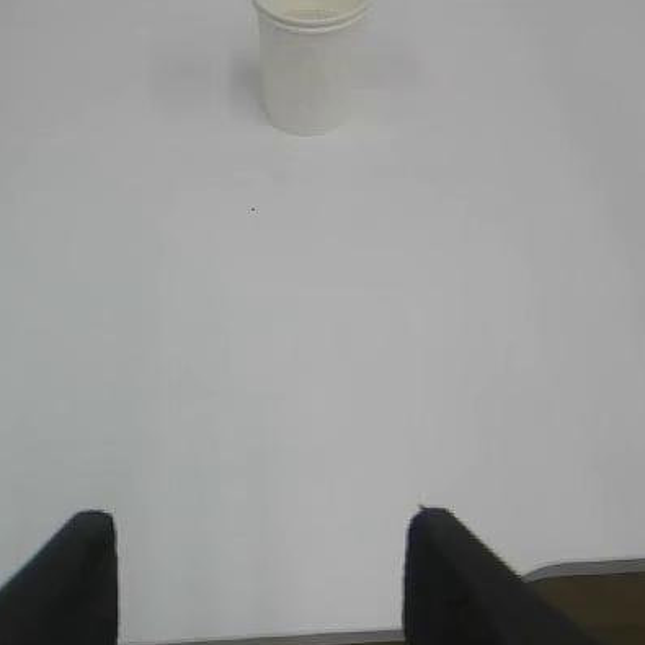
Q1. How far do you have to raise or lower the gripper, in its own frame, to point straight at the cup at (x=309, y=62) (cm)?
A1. Go 6.6cm up.

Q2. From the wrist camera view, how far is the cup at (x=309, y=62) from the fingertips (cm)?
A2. Looks like 43.1cm.

